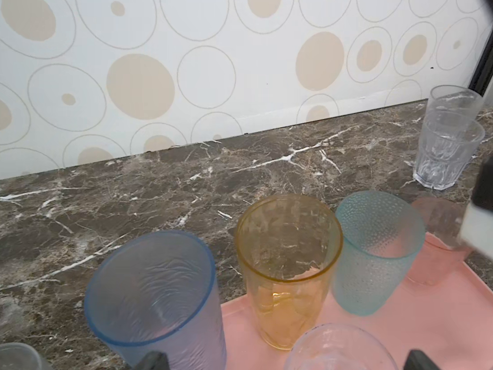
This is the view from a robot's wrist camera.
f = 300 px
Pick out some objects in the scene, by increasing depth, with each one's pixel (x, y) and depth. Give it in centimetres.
- clear plastic cup: [448, 140], 43.0 cm
- clear plastic cup: [464, 101], 52.5 cm

